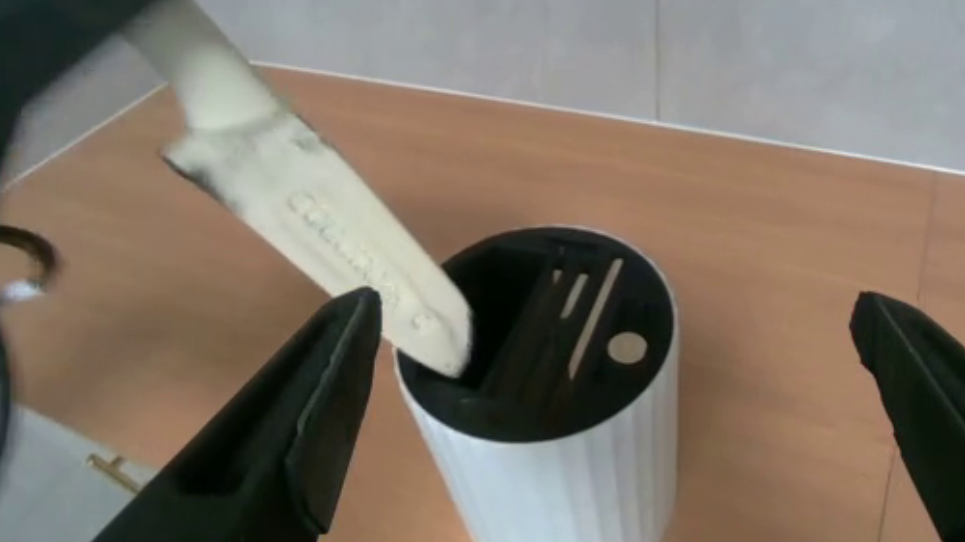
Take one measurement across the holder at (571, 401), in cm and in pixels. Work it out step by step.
Real size: about 13.7 cm
Edges: (437, 465), (678, 351)
Size in pixels = sqrt((678 - 437)^2 + (465 - 351)^2) = 267 px
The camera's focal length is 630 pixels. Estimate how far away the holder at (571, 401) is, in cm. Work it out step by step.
Distance from the camera = focal length * real size / size in pixels = 630 * 13.7 / 267 = 32.3 cm
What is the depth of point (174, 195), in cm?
82.5
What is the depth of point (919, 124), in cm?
62.0
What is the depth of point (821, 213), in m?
0.66
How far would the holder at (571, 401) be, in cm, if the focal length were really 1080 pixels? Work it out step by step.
Distance from the camera = focal length * real size / size in pixels = 1080 * 13.7 / 267 = 55.4 cm
